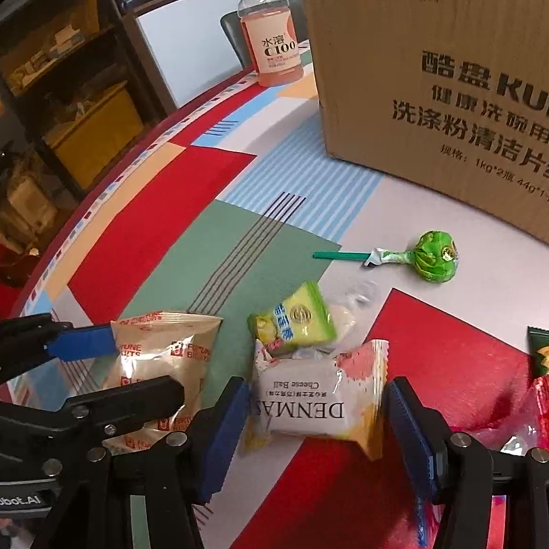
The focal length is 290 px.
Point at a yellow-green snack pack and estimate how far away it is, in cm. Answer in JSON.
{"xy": [299, 322], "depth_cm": 12.8}
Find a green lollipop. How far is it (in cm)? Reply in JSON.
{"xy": [433, 256], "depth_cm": 13.2}
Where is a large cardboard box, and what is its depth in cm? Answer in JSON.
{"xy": [504, 95], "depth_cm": 8.9}
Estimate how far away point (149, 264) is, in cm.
18.6
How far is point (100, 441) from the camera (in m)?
0.076
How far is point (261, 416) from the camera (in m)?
0.107
